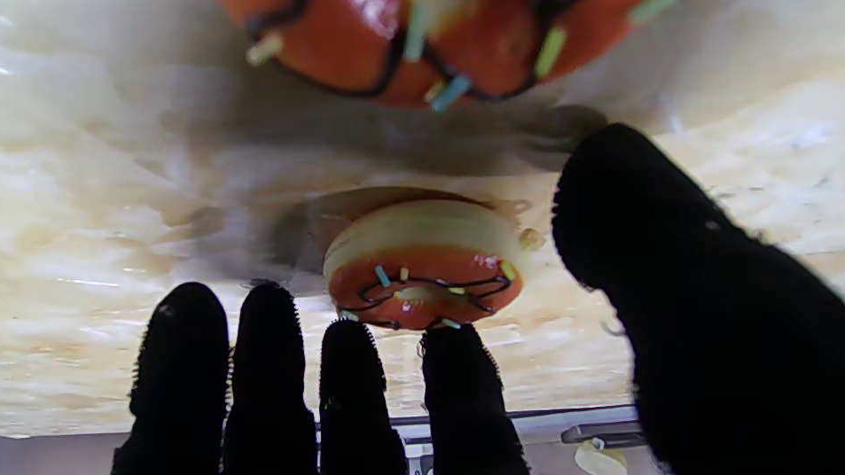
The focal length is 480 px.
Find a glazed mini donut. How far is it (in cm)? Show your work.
Location: (418, 269)
Edges: (324, 273), (518, 257)
Apparent span = √((518 - 324)² + (273 - 257)²) = 195 px
Actual span ≈ 4.4 cm
Distance = focal length × actual span / apparent span = 480 × 4.4 / 195 = 10.8 cm
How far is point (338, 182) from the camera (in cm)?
10.0
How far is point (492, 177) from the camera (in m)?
0.100
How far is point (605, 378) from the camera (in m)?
0.322
